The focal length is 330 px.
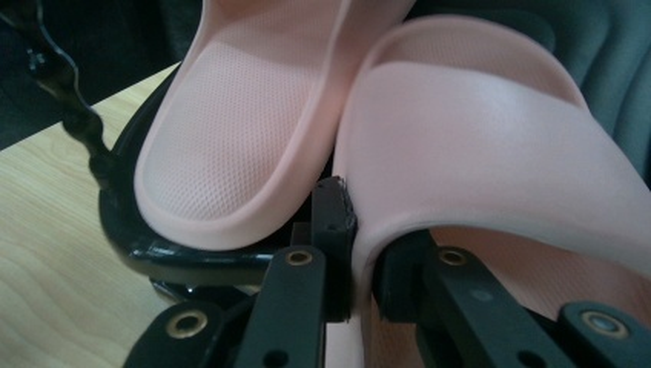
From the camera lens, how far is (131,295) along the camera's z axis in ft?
0.827

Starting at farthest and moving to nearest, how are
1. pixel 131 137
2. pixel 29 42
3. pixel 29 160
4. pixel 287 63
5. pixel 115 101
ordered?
pixel 115 101
pixel 29 160
pixel 131 137
pixel 287 63
pixel 29 42

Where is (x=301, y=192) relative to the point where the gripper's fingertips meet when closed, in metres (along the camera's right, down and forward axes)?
(-0.019, -0.003, 0.032)

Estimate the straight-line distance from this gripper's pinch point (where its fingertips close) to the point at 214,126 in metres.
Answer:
0.077

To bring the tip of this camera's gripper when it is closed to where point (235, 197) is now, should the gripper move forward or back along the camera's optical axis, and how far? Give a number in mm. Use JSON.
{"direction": "forward", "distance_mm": 25}

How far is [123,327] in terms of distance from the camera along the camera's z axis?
235 millimetres

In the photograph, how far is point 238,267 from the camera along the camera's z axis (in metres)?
0.153

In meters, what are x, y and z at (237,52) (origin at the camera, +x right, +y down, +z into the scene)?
(-0.046, -0.068, 0.173)

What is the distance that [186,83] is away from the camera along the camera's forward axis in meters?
0.170

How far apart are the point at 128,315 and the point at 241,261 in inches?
5.92

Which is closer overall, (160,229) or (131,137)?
(160,229)

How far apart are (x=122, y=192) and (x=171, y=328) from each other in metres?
0.148

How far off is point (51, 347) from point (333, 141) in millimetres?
241

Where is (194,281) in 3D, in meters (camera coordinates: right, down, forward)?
(-0.062, 0.047, 0.159)

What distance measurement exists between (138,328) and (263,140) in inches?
7.28

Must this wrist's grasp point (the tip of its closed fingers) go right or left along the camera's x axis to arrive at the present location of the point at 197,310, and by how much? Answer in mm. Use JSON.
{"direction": "left", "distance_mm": 31}

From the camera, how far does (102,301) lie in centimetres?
24.8

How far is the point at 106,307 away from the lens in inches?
9.63

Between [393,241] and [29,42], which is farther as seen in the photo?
[29,42]

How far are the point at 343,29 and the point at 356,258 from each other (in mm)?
113

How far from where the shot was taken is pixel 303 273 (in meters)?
0.065

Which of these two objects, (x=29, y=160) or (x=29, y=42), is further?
(x=29, y=160)

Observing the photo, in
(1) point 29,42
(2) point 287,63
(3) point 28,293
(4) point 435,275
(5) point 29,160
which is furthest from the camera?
(5) point 29,160

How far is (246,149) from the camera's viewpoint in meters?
0.143

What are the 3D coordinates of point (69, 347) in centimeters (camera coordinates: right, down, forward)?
(-17.3, 11.1, 22.5)

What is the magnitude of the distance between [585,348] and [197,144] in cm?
14.3

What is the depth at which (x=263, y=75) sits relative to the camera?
0.530 ft
